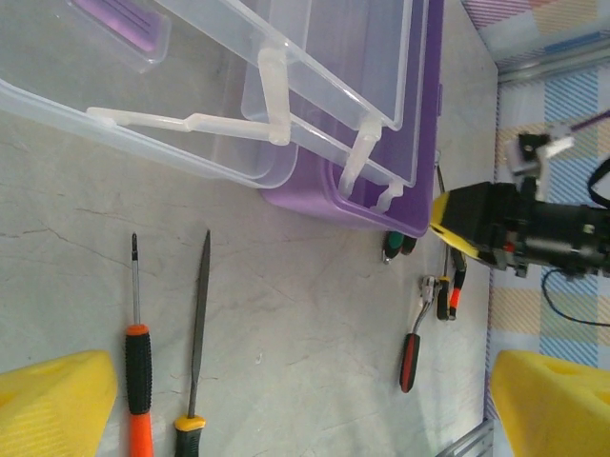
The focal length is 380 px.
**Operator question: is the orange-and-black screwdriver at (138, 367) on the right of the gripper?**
No.

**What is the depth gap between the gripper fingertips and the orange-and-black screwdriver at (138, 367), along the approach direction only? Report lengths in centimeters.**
Approx. 7.8 cm.

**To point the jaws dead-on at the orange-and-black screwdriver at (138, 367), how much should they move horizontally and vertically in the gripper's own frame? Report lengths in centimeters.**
Left 8.6 cm, down 8.0 cm.

